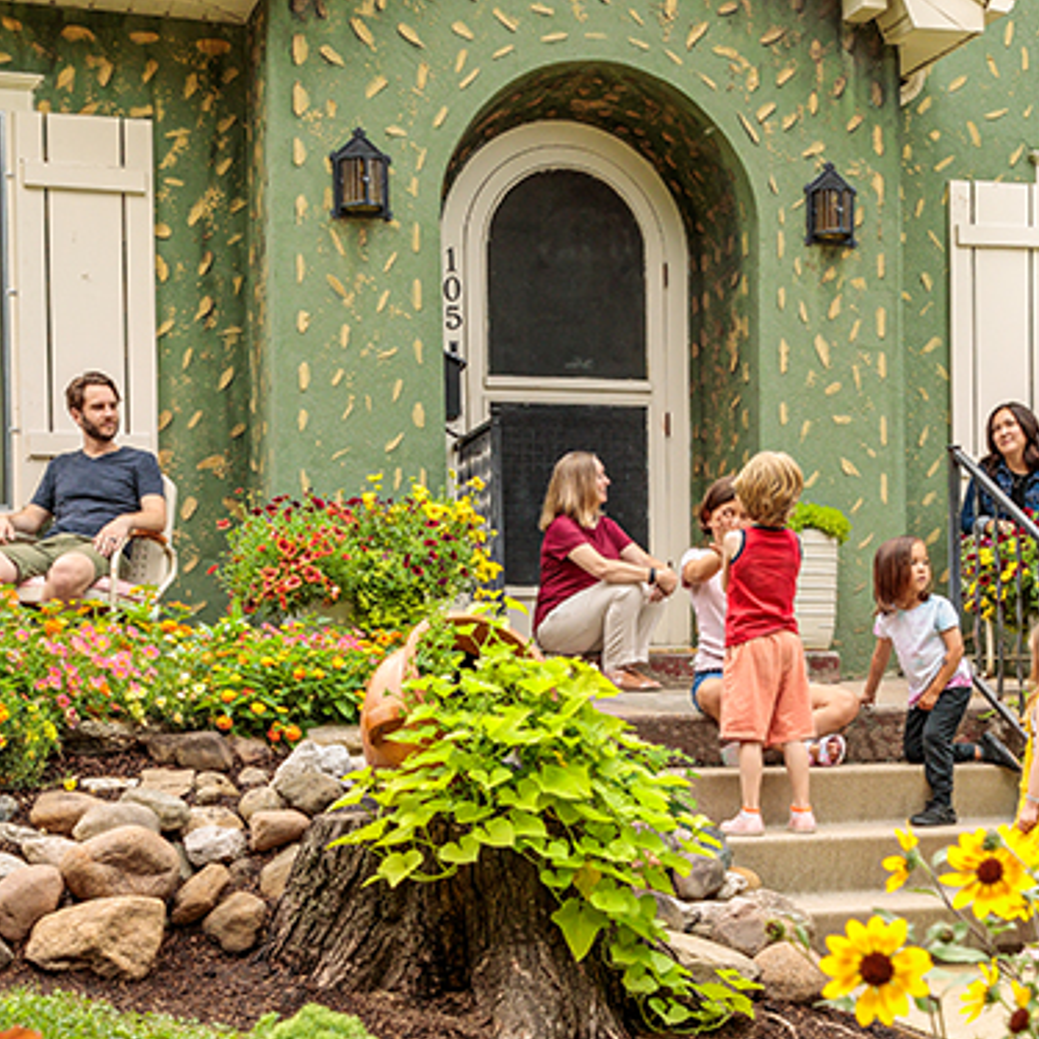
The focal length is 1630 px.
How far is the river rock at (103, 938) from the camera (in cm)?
378.5
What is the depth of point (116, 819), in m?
4.28
